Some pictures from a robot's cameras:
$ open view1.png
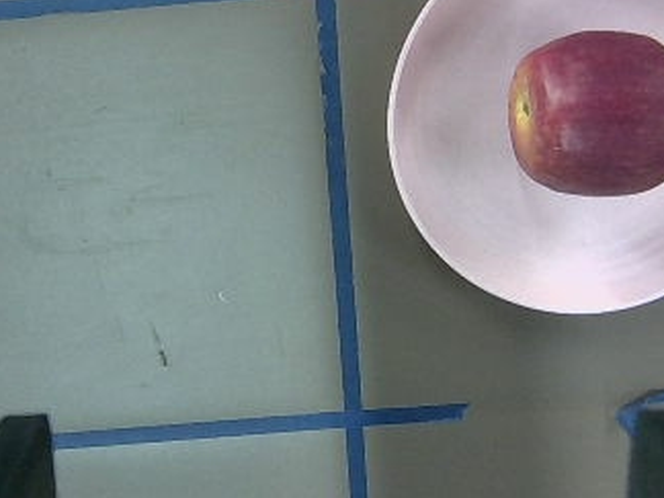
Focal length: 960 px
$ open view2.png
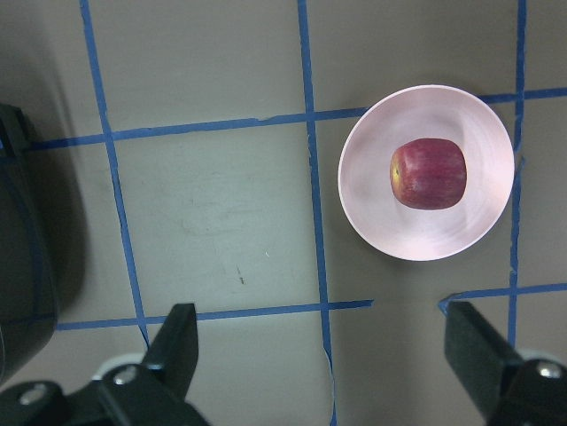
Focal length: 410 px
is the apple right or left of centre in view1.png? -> right
